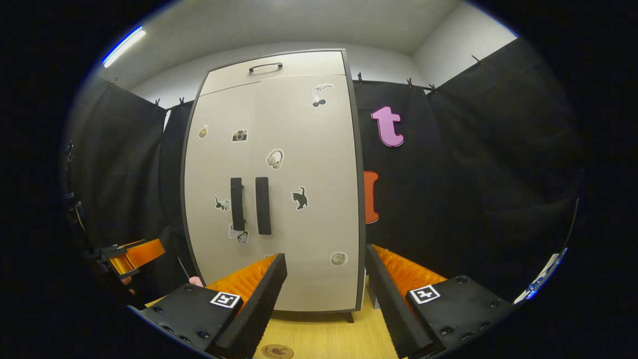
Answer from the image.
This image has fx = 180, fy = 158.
The surface at x=248, y=100 and the tall beige two-door cabinet @ x=275, y=183 are 316 mm apart.
Looking at the surface at x=248, y=100 and the surface at x=210, y=61, the camera sits closer to the surface at x=248, y=100.
In this image, the depth of the tall beige two-door cabinet @ x=275, y=183 is roughly 437 mm.
